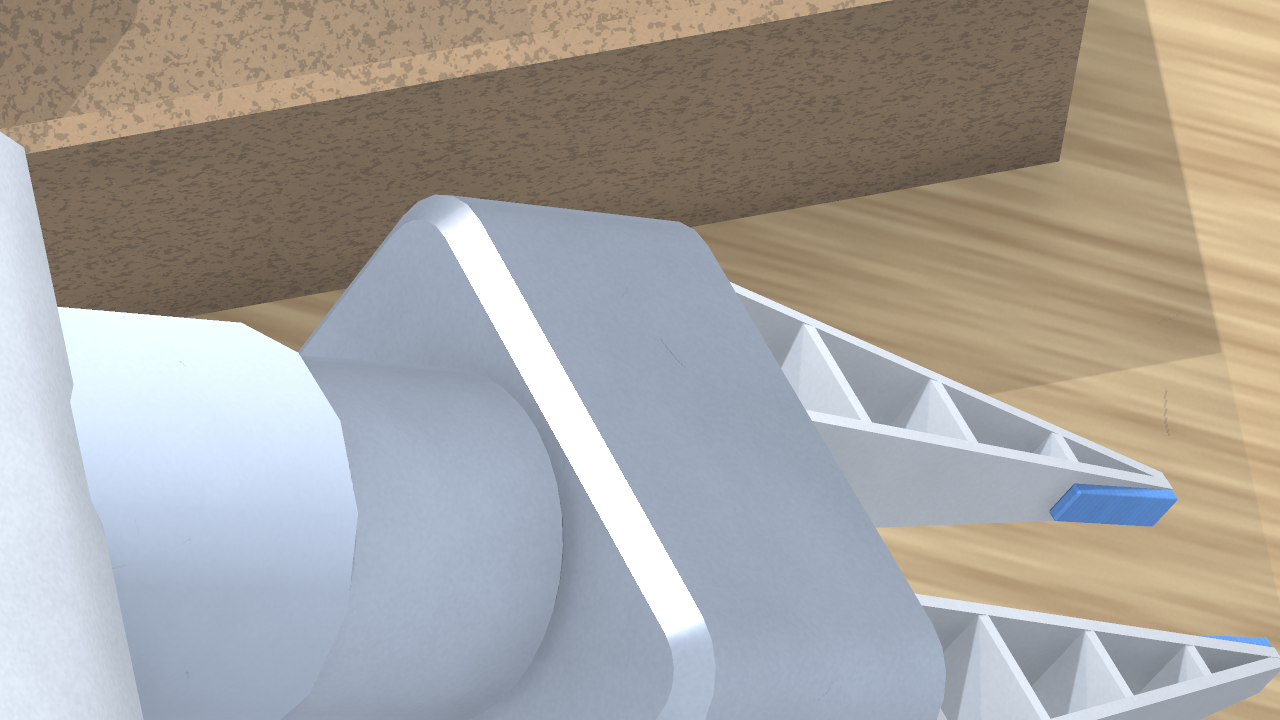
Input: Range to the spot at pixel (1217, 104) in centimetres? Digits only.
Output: 100.4
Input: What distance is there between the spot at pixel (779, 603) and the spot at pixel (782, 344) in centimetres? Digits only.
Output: 10.4
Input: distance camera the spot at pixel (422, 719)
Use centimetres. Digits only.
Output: 66.9
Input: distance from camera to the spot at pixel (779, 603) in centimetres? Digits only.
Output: 66.5
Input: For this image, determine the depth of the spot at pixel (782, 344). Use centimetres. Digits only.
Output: 76.2
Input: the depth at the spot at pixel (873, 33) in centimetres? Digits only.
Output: 90.1
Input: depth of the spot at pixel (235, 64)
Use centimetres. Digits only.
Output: 100.9
